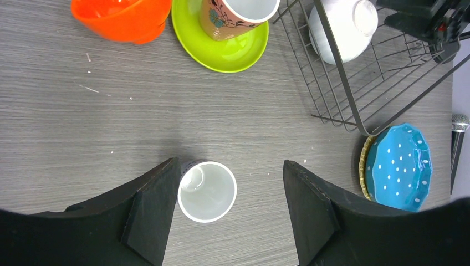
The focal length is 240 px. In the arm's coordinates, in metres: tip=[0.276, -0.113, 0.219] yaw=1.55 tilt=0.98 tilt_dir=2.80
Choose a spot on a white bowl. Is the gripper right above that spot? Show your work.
White bowl: at (351, 14)
Going straight down, the gripper lands at: (169, 151)
Error right in the image: about 0.255 m
Error up in the image: about 0.208 m
Image right, in the arm's axes = (cos(yaw), sin(yaw)) = (cos(1.55), sin(1.55)) = (0.021, 1.000)
Image up, in the arm's axes = (-sin(yaw), cos(yaw)) = (-1.000, 0.021)
Move = error right * image right + error up * image up = 0.255 * (0.021, 1.000) + 0.208 * (-1.000, 0.021) = (-0.203, 0.259) m
Goal = tip + move = (0.276, -0.113) + (-0.203, 0.259) = (0.073, 0.146) m
Distance to move = sqrt((-0.203)^2 + 0.259^2) = 0.329 m
Lined up (within 0.02 m)? 0.329 >= 0.02, so no
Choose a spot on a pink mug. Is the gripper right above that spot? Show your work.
Pink mug: at (230, 16)
Going straight down, the gripper lands at: (169, 151)
Error right in the image: about 0.046 m
Error up in the image: about 0.150 m
Image right, in the arm's axes = (cos(yaw), sin(yaw)) = (cos(1.55), sin(1.55)) = (0.021, 1.000)
Image up, in the arm's axes = (-sin(yaw), cos(yaw)) = (-1.000, 0.021)
Move = error right * image right + error up * image up = 0.046 * (0.021, 1.000) + 0.150 * (-1.000, 0.021) = (-0.149, 0.049) m
Goal = tip + move = (0.276, -0.113) + (-0.149, 0.049) = (0.127, -0.064) m
Distance to move = sqrt((-0.149)^2 + 0.049^2) = 0.157 m
Lined up (within 0.02 m)? 0.157 >= 0.02, so no
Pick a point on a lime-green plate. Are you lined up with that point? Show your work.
Lime-green plate: at (229, 55)
Going straight down, the gripper lands at: (169, 151)
Error right in the image: about 0.086 m
Error up in the image: about 0.144 m
Image right, in the arm's axes = (cos(yaw), sin(yaw)) = (cos(1.55), sin(1.55)) = (0.021, 1.000)
Image up, in the arm's axes = (-sin(yaw), cos(yaw)) = (-1.000, 0.021)
Move = error right * image right + error up * image up = 0.086 * (0.021, 1.000) + 0.144 * (-1.000, 0.021) = (-0.142, 0.089) m
Goal = tip + move = (0.276, -0.113) + (-0.142, 0.089) = (0.134, -0.024) m
Distance to move = sqrt((-0.142)^2 + 0.089^2) = 0.168 m
Lined up (within 0.02 m)? 0.168 >= 0.02, so no
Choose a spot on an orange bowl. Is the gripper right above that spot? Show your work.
Orange bowl: at (126, 20)
Going straight down, the gripper lands at: (169, 151)
Error right in the image: about -0.059 m
Error up in the image: about 0.133 m
Image right, in the arm's axes = (cos(yaw), sin(yaw)) = (cos(1.55), sin(1.55)) = (0.021, 1.000)
Image up, in the arm's axes = (-sin(yaw), cos(yaw)) = (-1.000, 0.021)
Move = error right * image right + error up * image up = -0.059 * (0.021, 1.000) + 0.133 * (-1.000, 0.021) = (-0.134, -0.056) m
Goal = tip + move = (0.276, -0.113) + (-0.134, -0.056) = (0.142, -0.169) m
Distance to move = sqrt((-0.134)^2 + (-0.056)^2) = 0.145 m
Lined up (within 0.02 m)? 0.145 >= 0.02, so no
